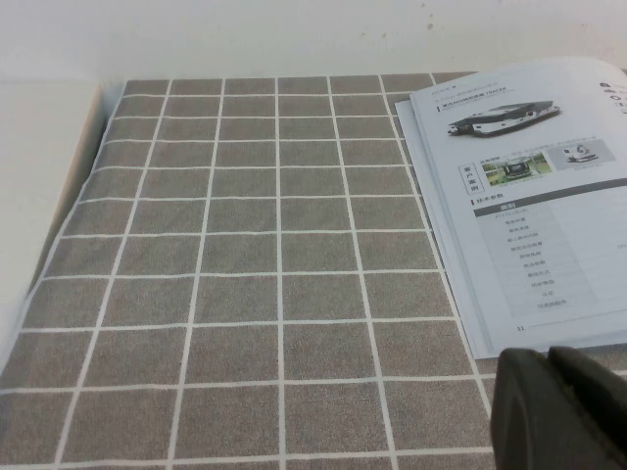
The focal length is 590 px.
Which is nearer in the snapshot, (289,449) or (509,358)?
(509,358)

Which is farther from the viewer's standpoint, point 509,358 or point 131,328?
point 131,328

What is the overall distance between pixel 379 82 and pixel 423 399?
0.36m

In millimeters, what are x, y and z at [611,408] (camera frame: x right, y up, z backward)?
(44, -24, -87)

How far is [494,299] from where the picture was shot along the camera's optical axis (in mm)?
355

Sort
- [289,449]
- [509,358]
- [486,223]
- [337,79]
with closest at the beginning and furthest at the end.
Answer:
[509,358] < [289,449] < [486,223] < [337,79]

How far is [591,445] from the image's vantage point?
7.7cm

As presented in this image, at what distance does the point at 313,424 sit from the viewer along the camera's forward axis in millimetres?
290

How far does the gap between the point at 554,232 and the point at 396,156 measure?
0.14 m

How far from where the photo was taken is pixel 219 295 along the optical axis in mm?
356

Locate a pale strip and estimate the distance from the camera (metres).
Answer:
[40,176], 0.448 metres

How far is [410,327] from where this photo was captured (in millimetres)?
339

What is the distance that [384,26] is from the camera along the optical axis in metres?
0.55

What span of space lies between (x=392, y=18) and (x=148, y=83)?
0.24m

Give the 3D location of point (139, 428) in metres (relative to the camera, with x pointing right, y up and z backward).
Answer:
(-0.082, -0.090, -0.287)

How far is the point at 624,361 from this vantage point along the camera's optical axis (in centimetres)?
32.3

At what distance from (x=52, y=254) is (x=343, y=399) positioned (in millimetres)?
210

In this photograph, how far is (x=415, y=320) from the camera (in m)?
0.34
